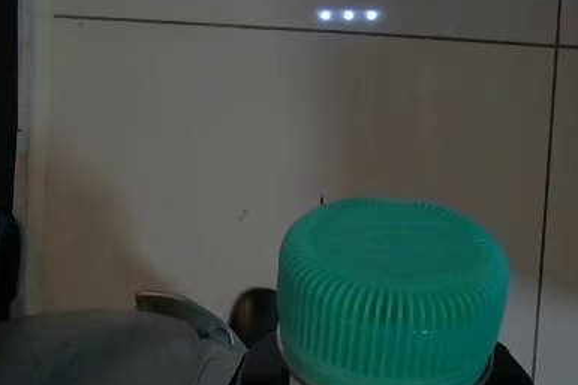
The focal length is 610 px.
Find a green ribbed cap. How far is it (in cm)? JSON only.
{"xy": [393, 286], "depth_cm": 6.7}
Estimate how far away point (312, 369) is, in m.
0.072
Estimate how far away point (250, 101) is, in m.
0.656
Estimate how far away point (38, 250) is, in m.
0.658
